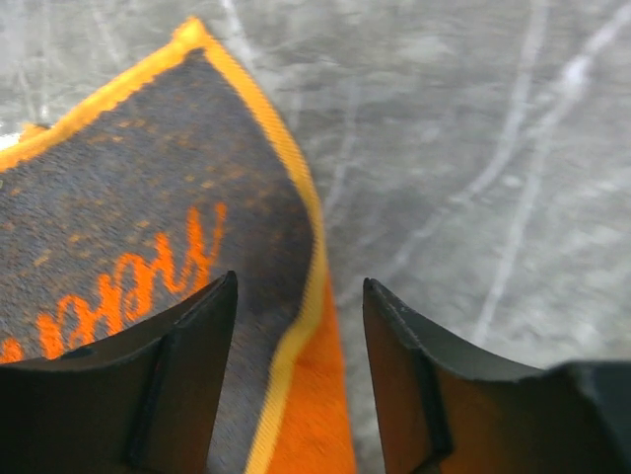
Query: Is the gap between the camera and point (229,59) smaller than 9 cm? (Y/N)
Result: N
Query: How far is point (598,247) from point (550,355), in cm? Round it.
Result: 7 cm
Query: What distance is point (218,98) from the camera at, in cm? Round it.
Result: 15 cm
